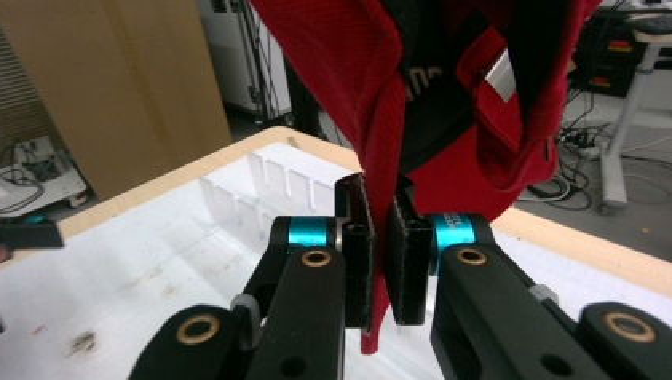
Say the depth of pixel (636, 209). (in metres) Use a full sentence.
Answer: The range from the camera to pixel (636, 209) is 1.35 metres.
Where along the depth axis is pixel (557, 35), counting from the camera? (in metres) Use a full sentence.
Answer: Relative to the camera, pixel (557, 35) sits at a depth of 0.08 metres.
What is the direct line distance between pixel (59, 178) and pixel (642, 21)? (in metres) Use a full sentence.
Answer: In the real scene, pixel (59, 178) and pixel (642, 21) are separated by 2.44 metres, point to point.
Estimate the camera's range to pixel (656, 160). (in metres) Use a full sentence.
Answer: From the look of it, pixel (656, 160) is 1.62 metres from the camera.
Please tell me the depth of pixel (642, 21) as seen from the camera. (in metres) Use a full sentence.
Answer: The z-distance from the camera to pixel (642, 21) is 1.00 metres.
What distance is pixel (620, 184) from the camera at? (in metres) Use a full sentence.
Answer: From the look of it, pixel (620, 184) is 1.38 metres from the camera.
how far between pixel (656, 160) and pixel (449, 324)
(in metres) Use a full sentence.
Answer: A straight line from pixel (656, 160) to pixel (449, 324) would be 2.14 metres long.
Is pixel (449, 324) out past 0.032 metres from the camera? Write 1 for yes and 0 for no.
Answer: 1
